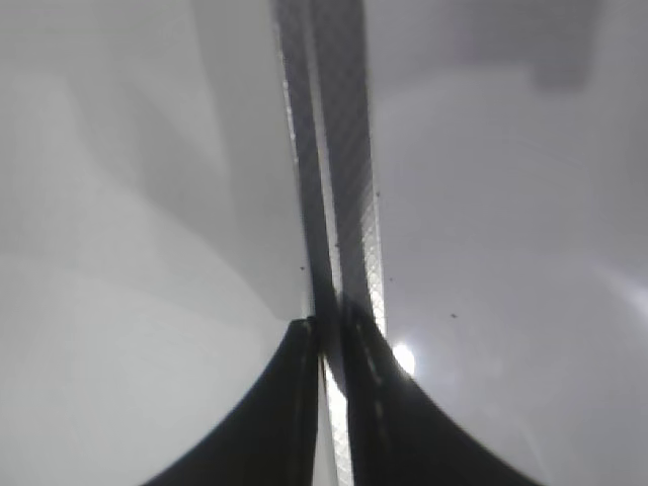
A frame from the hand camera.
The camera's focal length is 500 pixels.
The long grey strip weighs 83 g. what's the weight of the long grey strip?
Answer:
83 g
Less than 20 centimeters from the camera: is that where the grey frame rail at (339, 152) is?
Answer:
Yep.
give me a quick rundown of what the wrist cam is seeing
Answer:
A long grey strip with a lengthwise groove runs from the top of the view down between the dark gripper tips. It's over a pale, smooth surface with soft shadows, a few small dark specks and a bright glare spot near the tips.
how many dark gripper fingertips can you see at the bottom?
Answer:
Two
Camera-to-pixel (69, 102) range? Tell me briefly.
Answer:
The depth of pixel (69, 102) is 10.9 centimeters.
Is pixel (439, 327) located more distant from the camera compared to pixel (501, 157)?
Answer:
Yep.
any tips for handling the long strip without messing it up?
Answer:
Hold it gently by its side edges and keep it straight so it doesn't bend or get scratched.
